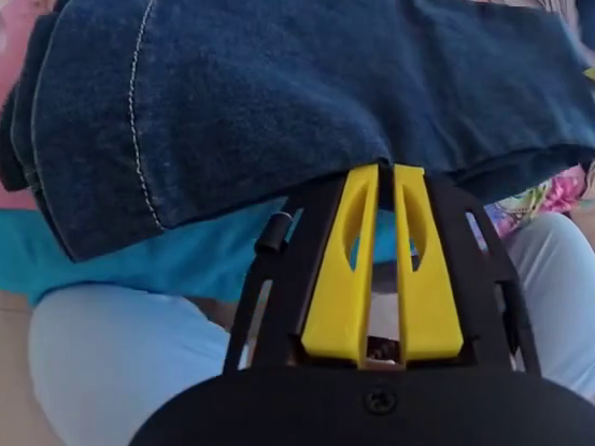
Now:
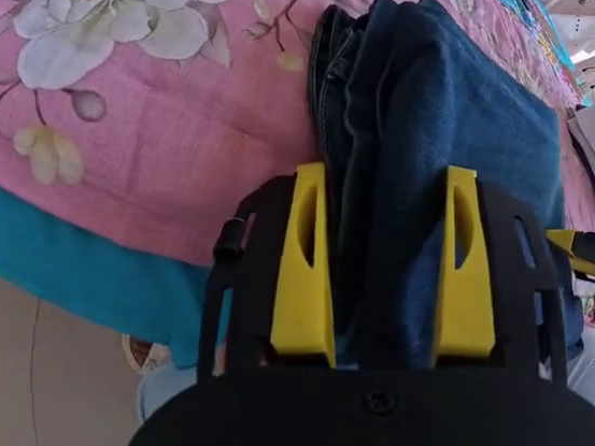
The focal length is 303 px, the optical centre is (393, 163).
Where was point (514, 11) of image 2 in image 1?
out of view
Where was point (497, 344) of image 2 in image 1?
on the gripper
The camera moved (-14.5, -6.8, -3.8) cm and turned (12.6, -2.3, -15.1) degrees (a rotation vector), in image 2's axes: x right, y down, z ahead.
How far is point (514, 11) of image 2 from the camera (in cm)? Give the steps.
In image 1: out of view, so can't triangulate
Depth by eye ≈ 95.1 cm
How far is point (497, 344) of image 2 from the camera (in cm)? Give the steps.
In image 1: it moves with the camera, so can't triangulate
Depth by eye ≈ 6.1 cm
